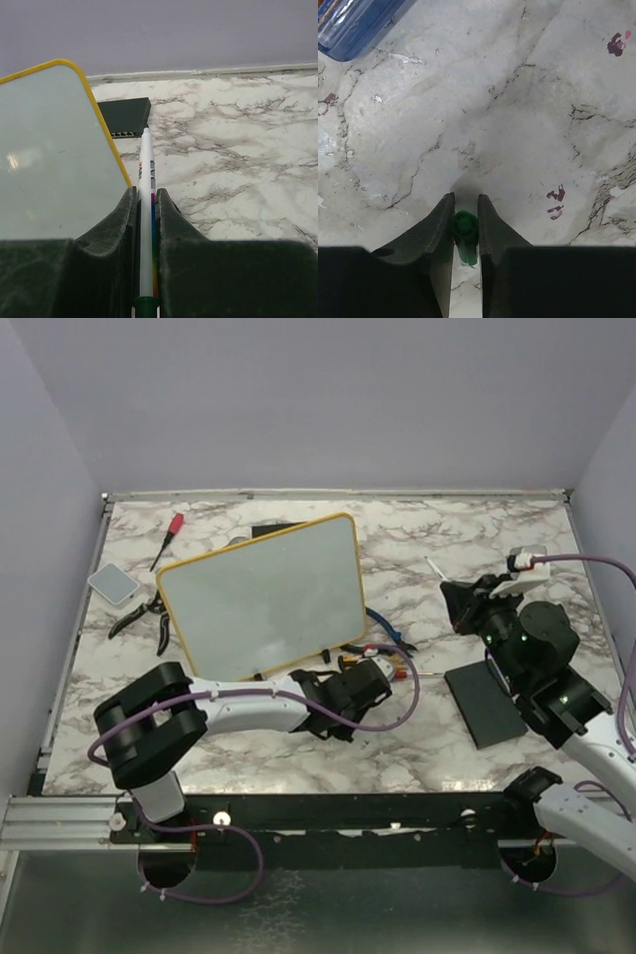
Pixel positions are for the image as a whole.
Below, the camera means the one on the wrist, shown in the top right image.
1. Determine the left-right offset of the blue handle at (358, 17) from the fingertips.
From here, 4.1 centimeters left.
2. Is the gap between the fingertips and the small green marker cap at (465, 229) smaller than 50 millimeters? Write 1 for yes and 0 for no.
1
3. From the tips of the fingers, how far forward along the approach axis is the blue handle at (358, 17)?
Estimated 3.2 centimeters.
